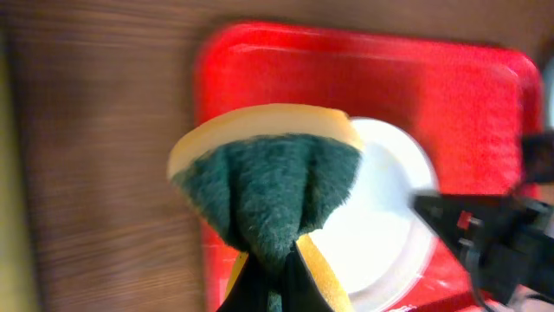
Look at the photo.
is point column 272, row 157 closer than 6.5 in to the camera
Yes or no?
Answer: Yes.
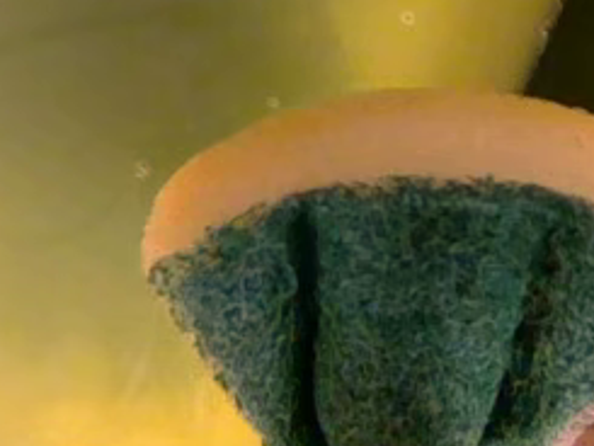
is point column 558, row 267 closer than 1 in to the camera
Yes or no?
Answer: No.
